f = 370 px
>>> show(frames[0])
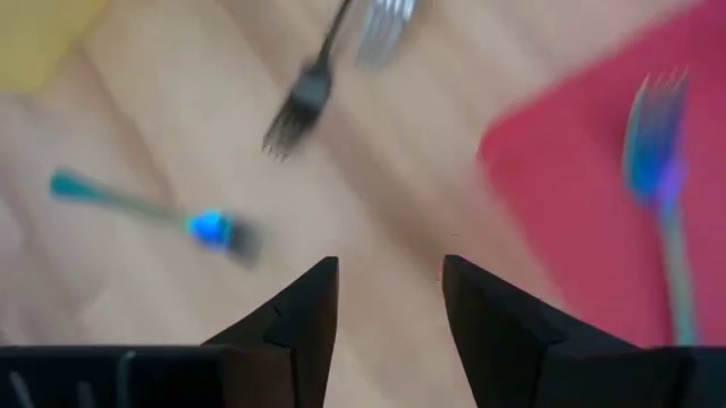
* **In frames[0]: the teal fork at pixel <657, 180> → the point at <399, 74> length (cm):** 16
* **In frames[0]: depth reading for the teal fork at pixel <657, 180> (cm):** 20
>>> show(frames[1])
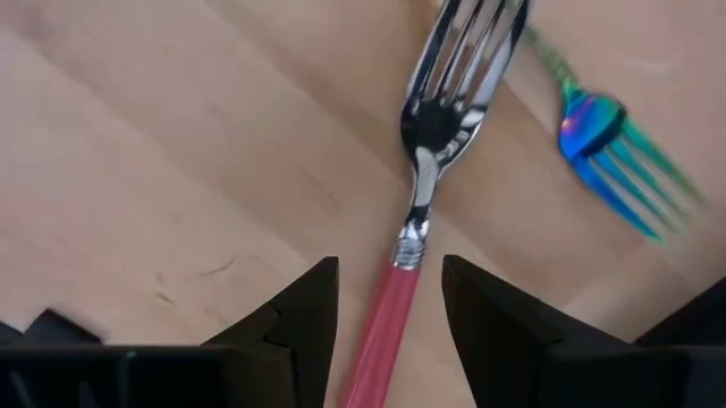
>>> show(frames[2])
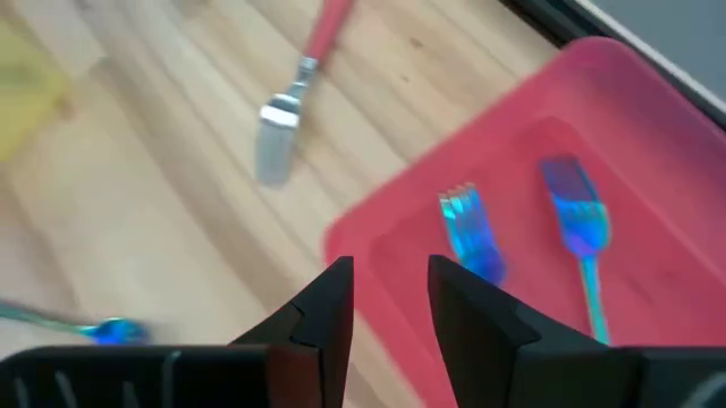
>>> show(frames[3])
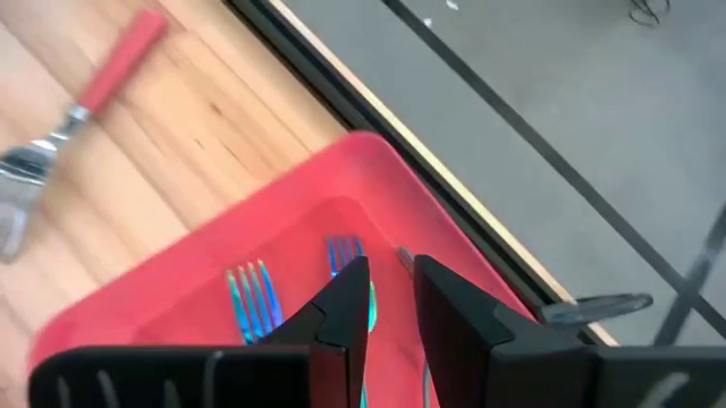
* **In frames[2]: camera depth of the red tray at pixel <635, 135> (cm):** 21
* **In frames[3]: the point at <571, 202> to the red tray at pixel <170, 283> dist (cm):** 147
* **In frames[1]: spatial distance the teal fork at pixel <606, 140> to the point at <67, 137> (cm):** 17
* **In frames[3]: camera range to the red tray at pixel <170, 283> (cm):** 22
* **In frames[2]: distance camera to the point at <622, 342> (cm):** 21
